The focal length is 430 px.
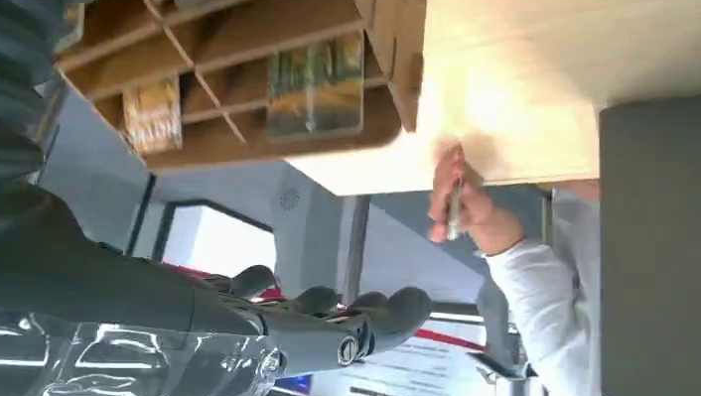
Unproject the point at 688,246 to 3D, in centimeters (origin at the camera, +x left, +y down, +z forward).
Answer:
(-21.9, 3.2, 28.7)

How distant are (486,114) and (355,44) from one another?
27.5 cm

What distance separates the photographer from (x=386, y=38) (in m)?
0.193

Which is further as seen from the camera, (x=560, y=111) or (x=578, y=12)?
(x=560, y=111)

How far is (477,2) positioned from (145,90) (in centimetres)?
23.3

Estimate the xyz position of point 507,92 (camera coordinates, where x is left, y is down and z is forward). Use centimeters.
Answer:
(-14.4, -9.7, 40.1)

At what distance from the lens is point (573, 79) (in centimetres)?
37.2

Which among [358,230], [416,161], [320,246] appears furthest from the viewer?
[358,230]

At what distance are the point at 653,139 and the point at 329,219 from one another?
1.421m

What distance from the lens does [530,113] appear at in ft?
1.404

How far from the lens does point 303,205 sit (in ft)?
5.454

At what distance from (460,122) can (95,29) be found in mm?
346

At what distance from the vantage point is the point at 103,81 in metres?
0.266

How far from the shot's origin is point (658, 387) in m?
0.243

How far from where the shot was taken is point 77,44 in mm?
238

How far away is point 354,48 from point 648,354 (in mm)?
242

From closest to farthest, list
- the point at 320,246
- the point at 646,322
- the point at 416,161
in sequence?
1. the point at 646,322
2. the point at 416,161
3. the point at 320,246

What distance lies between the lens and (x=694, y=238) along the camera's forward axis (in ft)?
0.948

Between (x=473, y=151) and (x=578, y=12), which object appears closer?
(x=578, y=12)

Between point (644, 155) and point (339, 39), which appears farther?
point (644, 155)

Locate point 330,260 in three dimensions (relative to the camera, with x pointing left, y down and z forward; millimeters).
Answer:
(81, 243, 1668)

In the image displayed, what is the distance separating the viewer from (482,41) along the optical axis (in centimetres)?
33.9
